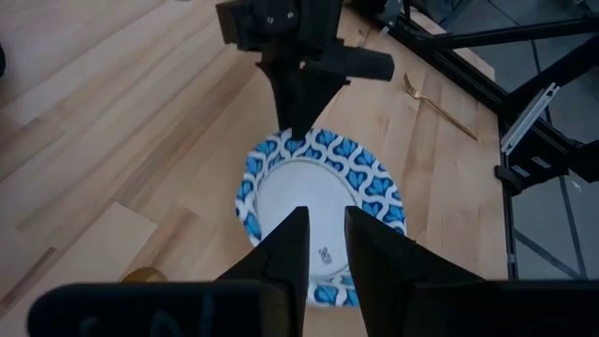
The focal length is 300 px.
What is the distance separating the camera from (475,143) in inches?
22.15

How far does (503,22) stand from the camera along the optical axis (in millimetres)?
3288

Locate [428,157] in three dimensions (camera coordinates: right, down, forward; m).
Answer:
(0.200, -0.022, 0.477)

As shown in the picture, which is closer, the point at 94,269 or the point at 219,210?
the point at 94,269

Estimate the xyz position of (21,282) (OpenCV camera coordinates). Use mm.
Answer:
(-195, 77, 209)

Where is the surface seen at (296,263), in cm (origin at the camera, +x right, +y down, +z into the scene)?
(-0.1, 2.0, 6.5)

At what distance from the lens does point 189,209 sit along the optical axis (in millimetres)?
282

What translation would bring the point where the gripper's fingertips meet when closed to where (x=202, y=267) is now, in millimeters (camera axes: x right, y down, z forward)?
(-97, 65, 154)

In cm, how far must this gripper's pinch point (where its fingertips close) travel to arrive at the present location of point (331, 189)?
24.1

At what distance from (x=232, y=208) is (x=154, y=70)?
17.9 cm

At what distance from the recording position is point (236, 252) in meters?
0.282

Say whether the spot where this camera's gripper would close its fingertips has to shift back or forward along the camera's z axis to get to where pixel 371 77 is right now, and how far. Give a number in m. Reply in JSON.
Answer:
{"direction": "forward", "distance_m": 0.135}

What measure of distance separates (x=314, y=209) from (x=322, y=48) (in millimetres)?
165

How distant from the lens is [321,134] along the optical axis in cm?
35.0

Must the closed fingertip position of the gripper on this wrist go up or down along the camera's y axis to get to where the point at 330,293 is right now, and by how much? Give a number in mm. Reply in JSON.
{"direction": "down", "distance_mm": 85}

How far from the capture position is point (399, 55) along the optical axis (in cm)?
58.7

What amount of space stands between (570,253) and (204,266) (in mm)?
2789

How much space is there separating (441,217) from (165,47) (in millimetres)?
422

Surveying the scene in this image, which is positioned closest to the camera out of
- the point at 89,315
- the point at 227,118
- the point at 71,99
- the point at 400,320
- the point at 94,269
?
the point at 89,315

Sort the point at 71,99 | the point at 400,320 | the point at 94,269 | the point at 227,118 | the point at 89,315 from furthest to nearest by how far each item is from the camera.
the point at 227,118, the point at 71,99, the point at 94,269, the point at 400,320, the point at 89,315

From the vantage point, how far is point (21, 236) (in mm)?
220

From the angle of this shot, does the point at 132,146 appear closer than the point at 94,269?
No

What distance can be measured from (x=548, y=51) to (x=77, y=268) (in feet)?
15.844

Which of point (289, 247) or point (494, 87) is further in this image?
point (494, 87)

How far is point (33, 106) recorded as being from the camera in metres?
0.263

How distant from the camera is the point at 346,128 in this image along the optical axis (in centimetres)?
42.6

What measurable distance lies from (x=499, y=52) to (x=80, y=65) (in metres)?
3.731
